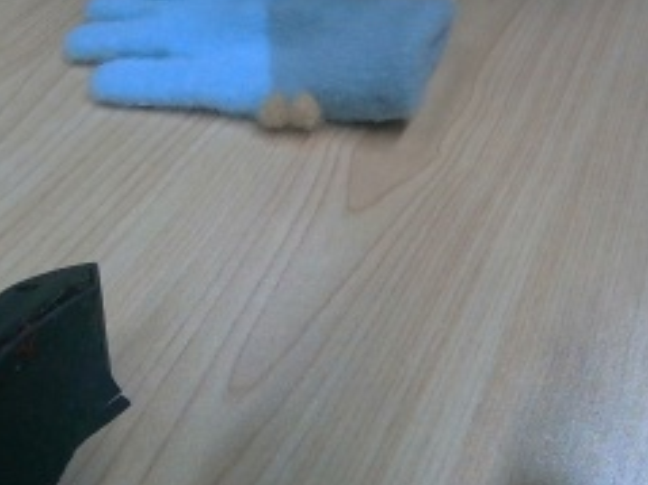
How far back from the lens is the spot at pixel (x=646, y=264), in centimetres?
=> 14.5
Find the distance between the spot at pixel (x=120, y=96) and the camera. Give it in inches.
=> 7.4
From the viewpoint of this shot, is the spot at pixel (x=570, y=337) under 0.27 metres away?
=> yes
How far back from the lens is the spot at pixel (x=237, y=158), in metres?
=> 0.173
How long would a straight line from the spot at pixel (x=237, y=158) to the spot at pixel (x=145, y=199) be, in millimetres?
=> 29
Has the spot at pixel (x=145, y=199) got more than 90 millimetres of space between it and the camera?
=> yes
